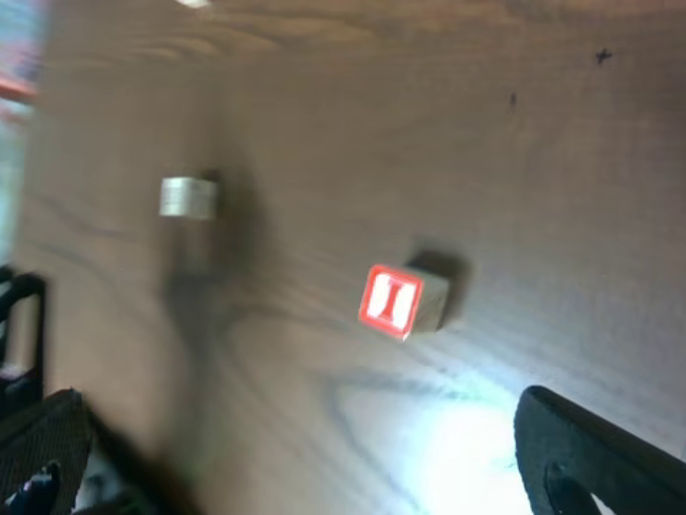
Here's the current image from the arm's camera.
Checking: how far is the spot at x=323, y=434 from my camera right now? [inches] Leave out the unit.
11.4
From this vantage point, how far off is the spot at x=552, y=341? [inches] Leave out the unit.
8.5
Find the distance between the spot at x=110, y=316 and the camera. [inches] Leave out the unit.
18.4
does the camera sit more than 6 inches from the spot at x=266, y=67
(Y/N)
Y
